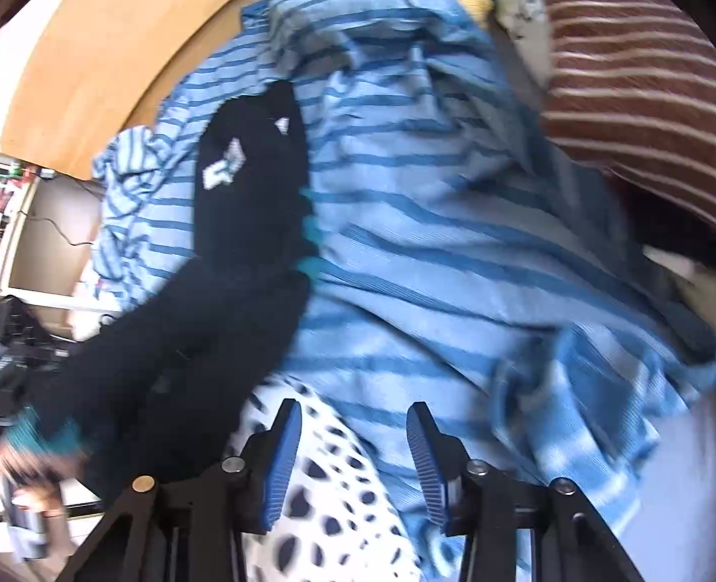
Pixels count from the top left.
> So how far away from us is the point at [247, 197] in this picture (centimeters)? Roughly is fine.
28 cm
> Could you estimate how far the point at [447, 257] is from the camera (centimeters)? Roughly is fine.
21 cm
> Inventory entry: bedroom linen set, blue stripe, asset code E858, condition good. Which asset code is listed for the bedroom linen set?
The asset code listed for the bedroom linen set is E858.
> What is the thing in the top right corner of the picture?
a brown and white striped cushion
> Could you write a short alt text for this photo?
A black gripper hovers over rumpled blue striped fabric with a black cloth item and a spotted white cloth on it.
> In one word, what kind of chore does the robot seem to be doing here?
Tidying
